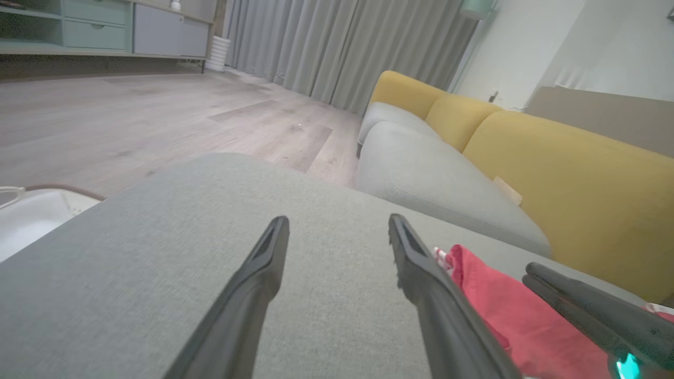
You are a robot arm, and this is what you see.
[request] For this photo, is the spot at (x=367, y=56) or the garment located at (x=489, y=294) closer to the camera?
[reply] the garment located at (x=489, y=294)
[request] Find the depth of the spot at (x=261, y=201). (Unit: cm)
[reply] 35.4 cm
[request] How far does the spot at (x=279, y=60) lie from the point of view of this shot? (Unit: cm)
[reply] 354.6 cm
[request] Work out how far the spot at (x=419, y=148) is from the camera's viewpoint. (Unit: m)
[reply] 1.097 m
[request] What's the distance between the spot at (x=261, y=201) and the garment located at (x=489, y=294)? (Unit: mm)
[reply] 291 mm
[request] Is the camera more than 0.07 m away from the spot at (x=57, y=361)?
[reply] yes
